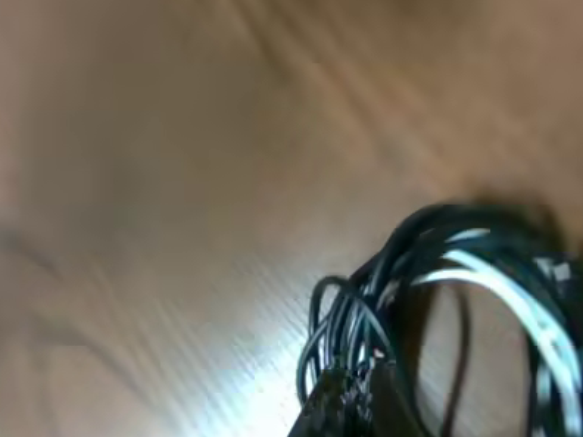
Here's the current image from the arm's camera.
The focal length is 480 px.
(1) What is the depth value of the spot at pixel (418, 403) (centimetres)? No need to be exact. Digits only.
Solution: 21
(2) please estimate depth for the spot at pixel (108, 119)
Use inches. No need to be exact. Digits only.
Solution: 13
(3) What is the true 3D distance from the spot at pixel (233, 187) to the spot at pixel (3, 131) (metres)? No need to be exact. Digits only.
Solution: 0.20
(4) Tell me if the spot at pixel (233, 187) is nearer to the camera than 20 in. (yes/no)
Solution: Yes.
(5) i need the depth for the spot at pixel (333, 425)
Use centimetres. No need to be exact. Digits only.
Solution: 7
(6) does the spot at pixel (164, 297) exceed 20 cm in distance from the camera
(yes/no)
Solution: Yes.
